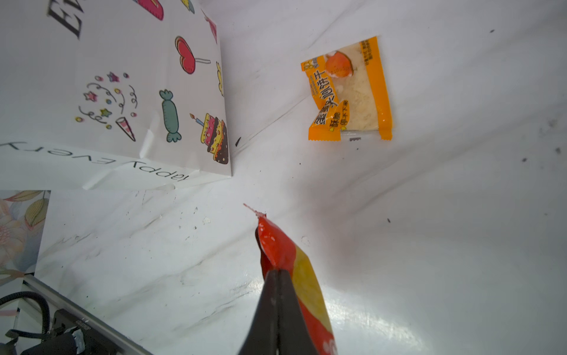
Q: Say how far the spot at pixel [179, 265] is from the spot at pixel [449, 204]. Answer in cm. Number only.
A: 31.4
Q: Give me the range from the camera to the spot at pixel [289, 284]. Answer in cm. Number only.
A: 8.1
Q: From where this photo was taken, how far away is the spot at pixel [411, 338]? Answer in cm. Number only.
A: 15.9
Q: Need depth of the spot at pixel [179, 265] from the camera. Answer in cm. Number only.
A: 27.6
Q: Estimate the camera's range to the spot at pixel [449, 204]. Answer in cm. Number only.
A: 16.1
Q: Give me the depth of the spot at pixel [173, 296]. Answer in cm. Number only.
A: 27.3
